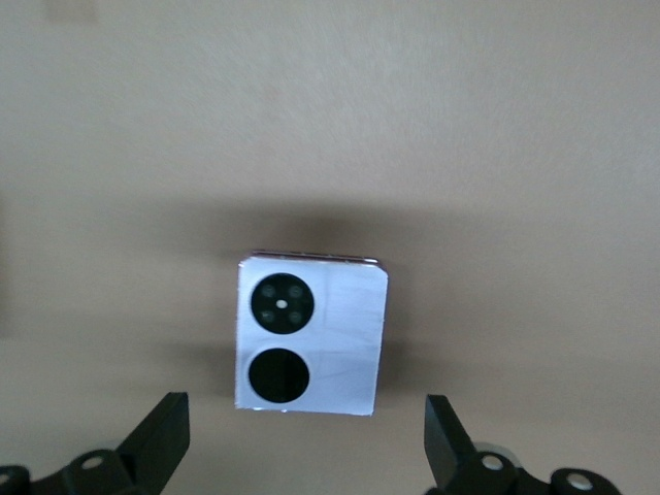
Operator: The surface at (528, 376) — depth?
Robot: 22.5 cm
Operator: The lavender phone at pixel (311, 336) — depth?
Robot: 19.3 cm
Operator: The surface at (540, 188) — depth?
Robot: 20.1 cm
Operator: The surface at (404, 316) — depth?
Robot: 21.6 cm
